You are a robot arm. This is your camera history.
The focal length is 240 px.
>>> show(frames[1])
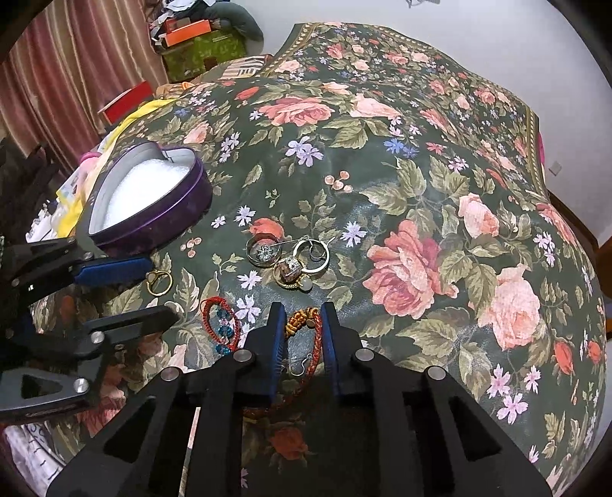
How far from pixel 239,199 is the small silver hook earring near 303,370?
Estimated: 120 millimetres.
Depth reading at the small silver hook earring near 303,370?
The camera is 107 millimetres from the small silver hook earring near 303,370.
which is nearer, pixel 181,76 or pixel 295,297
pixel 295,297
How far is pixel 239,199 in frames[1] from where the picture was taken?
About 164 millimetres.
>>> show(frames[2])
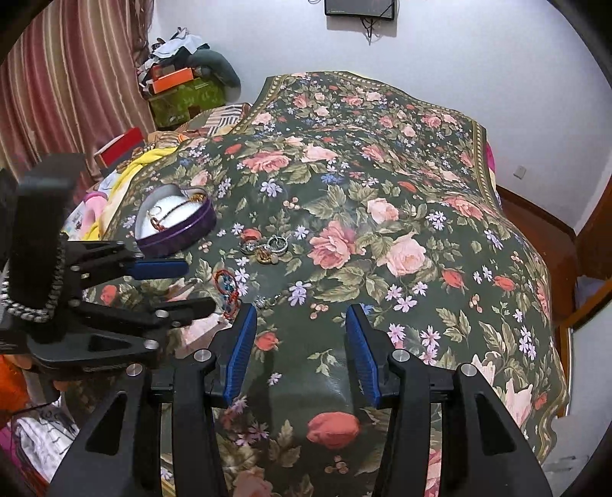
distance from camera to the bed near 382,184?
Close to 254 millimetres.
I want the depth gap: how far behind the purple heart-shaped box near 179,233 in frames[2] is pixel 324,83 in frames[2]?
Roughly 396 millimetres farther from the camera.
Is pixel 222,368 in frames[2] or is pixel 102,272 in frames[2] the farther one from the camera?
Pixel 102,272 in frames[2] is further.
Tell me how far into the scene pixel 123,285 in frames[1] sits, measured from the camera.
Roughly 134 millimetres from the viewpoint.
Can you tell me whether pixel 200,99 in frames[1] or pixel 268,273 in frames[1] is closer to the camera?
Pixel 268,273 in frames[1], I think.
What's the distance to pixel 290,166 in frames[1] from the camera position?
The depth is 156 millimetres.
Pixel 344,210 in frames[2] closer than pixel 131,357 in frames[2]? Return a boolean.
false
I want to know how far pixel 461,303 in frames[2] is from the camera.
It's about 134 millimetres away.
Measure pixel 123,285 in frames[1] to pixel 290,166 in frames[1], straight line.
It comes to 148 millimetres.
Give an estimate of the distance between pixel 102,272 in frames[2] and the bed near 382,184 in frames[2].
I'd say 291 millimetres.
